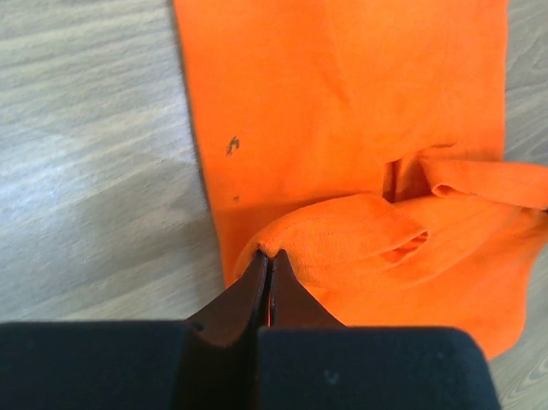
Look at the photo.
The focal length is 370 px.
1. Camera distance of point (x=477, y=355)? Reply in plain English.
Along the camera's viewing axis, point (x=477, y=355) is 3.1 centimetres out.
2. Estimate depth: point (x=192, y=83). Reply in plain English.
Point (x=192, y=83) sits 17.5 centimetres from the camera.
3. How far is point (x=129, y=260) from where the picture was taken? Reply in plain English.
Point (x=129, y=260) sits 18.1 centimetres from the camera.
